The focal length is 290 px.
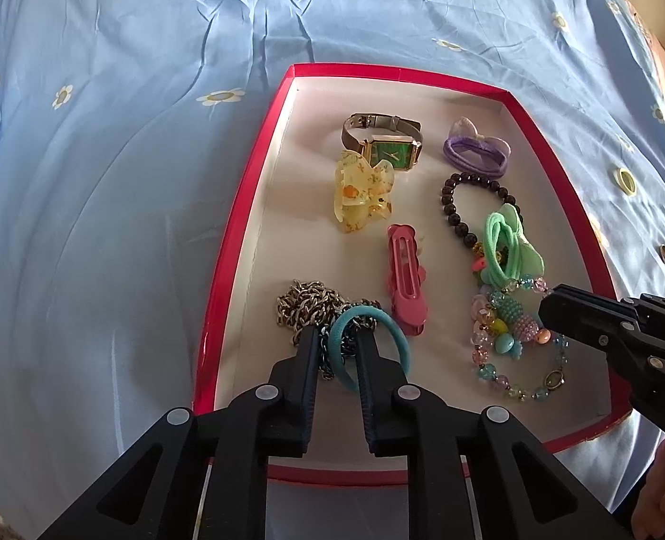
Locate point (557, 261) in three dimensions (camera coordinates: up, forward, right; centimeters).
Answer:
(0.4, 14.9, 14.6)

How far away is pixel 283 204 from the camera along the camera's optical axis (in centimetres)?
16.8

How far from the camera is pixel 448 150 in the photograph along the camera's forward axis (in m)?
0.185

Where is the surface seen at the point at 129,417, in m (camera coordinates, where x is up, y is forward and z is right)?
(-0.073, 0.104, -0.099)

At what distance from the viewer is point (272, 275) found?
147 millimetres

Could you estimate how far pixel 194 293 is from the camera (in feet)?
0.436

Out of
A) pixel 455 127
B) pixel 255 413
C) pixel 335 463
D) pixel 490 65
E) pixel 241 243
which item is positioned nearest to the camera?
pixel 255 413

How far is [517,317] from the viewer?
0.398 ft

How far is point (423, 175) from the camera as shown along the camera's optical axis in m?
0.181

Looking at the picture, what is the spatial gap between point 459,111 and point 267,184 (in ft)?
0.610

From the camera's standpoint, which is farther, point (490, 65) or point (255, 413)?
point (490, 65)

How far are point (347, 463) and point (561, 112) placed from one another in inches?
16.27

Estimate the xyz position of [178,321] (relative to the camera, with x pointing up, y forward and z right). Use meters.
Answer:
(-0.025, 0.126, -0.074)

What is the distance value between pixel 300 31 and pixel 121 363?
15.76 inches

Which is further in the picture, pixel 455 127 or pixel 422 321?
pixel 455 127

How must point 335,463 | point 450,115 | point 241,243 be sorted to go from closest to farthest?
point 335,463
point 241,243
point 450,115

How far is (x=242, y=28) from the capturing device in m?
0.283

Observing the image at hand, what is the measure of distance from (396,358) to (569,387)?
0.104 metres

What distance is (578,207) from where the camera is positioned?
0.140 meters

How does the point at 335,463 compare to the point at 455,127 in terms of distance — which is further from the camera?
the point at 455,127

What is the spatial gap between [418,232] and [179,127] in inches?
7.67

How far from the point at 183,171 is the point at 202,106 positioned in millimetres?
90

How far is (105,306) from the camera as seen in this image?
12.3 cm
